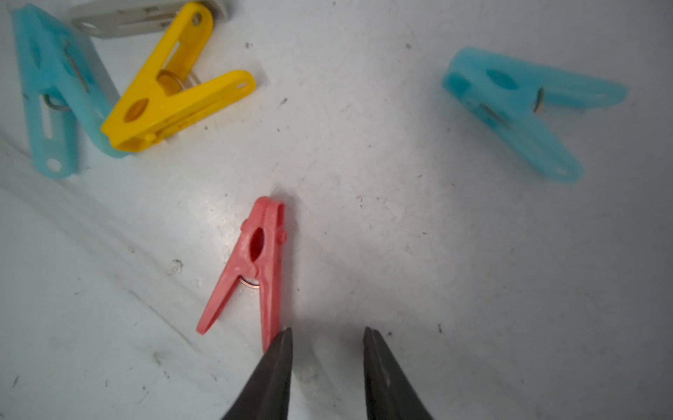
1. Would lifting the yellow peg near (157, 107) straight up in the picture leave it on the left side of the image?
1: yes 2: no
1: yes
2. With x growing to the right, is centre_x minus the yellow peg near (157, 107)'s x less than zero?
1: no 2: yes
1: no
